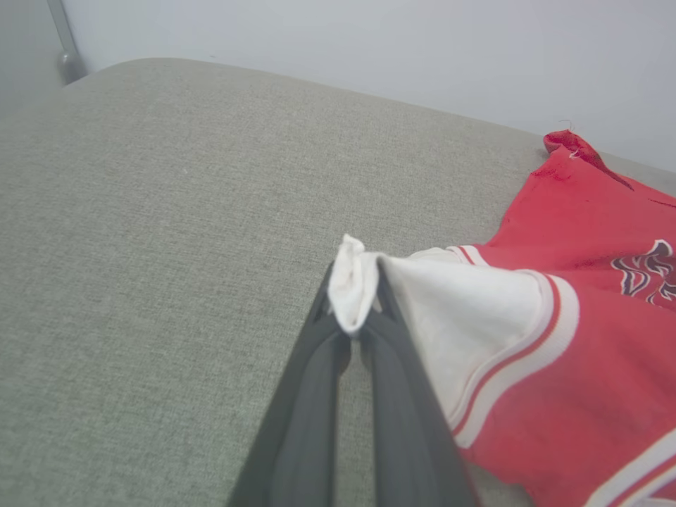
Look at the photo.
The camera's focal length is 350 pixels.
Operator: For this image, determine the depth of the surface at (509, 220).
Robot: Close to 10.2 inches.
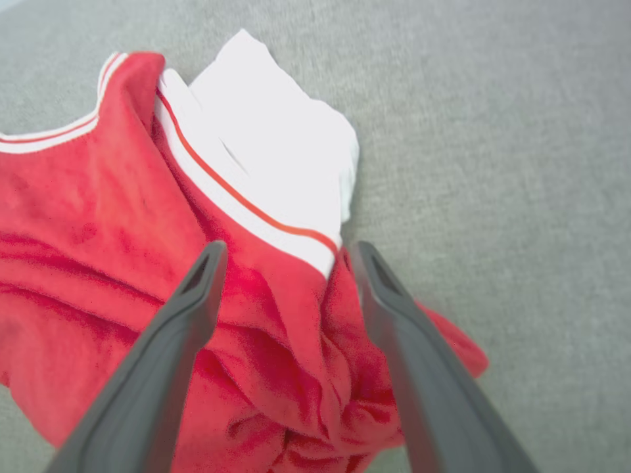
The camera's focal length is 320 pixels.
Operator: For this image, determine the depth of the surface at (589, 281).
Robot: Close to 5.2 inches.
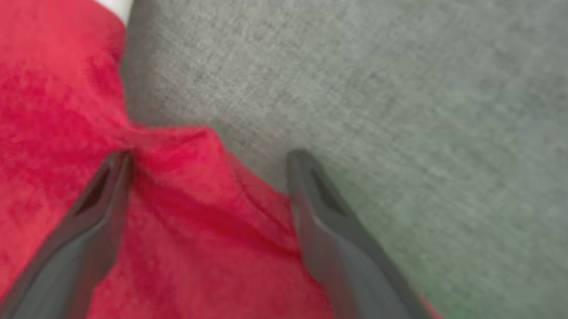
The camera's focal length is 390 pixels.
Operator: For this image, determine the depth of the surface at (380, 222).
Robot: Close to 3.7 inches.
